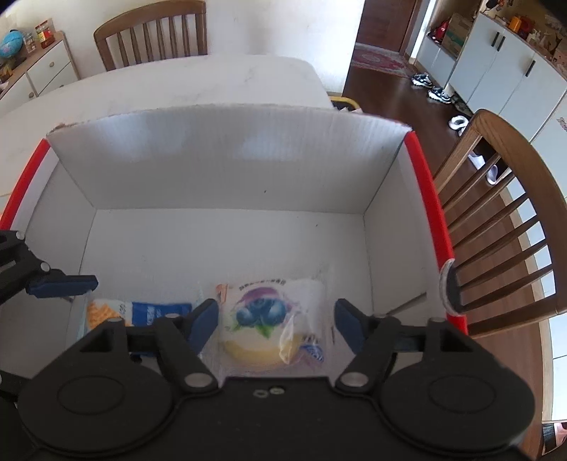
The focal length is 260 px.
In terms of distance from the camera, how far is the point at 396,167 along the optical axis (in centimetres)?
16.5

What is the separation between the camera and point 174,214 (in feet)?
0.747

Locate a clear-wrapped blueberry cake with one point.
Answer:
(262, 323)

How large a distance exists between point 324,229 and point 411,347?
0.158 m

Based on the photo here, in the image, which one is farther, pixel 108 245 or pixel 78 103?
pixel 78 103

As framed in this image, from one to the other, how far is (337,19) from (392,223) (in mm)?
1060

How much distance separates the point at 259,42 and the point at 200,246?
1.046m

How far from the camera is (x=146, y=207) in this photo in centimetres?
22.7

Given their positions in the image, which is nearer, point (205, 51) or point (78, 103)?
point (78, 103)

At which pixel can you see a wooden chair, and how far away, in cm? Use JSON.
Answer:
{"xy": [496, 220], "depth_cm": 44.4}

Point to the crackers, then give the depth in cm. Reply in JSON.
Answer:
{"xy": [141, 312], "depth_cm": 15.4}

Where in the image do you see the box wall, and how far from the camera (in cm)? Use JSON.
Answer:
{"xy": [226, 167], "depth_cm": 18.7}

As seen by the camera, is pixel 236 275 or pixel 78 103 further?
pixel 78 103

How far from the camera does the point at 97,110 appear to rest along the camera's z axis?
307 millimetres

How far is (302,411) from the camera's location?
47 millimetres

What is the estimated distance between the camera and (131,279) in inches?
7.83

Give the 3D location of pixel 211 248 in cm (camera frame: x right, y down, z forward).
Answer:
(-5.5, 0.4, 21.7)

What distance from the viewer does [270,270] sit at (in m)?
0.212

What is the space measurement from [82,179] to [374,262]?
0.867 feet

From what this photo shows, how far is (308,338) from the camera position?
0.147m

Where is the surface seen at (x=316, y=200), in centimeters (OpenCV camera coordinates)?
(3.3, -3.6, 22.2)
